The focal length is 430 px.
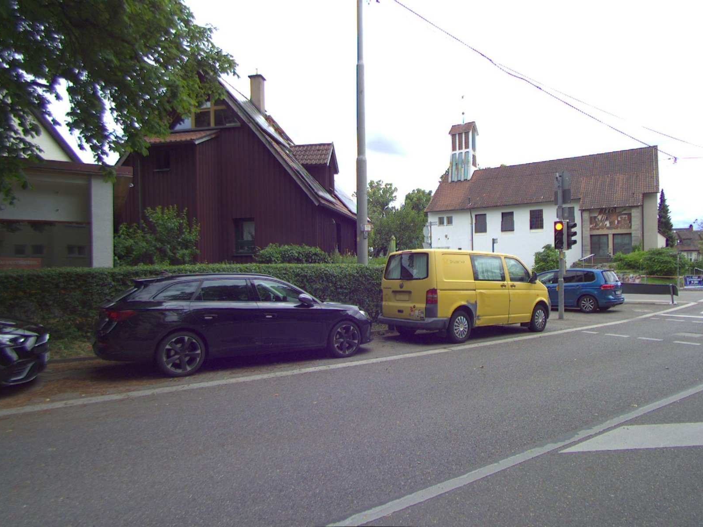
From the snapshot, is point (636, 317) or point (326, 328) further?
point (636, 317)

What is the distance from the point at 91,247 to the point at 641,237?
157 ft

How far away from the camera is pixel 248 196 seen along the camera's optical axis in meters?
16.7

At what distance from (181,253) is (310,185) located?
5132 millimetres

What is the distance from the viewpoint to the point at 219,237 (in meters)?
16.9

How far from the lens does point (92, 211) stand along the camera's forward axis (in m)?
12.4

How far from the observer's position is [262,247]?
14801mm

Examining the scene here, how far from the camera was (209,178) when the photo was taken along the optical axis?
652 inches

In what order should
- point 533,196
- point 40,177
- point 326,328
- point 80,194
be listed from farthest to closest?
1. point 533,196
2. point 80,194
3. point 40,177
4. point 326,328

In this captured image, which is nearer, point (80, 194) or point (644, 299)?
point (80, 194)

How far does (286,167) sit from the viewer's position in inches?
628

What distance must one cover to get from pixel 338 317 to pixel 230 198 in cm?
1057

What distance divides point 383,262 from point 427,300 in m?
1.64

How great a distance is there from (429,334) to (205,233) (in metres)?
9.95

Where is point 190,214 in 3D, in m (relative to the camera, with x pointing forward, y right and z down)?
(15.71, -5.71, -1.68)

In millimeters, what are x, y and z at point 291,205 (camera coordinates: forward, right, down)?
(16195, -2231, -2074)

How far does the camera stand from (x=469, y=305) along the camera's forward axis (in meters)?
9.32

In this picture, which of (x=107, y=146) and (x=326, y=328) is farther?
(x=107, y=146)

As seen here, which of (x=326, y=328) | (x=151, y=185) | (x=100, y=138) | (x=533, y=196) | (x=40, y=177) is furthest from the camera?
(x=533, y=196)

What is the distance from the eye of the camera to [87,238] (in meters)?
12.8

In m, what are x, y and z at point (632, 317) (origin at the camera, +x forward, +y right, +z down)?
(12.97, 8.69, 1.59)

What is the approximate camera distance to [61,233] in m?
16.5

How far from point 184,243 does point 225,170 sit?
3.74m
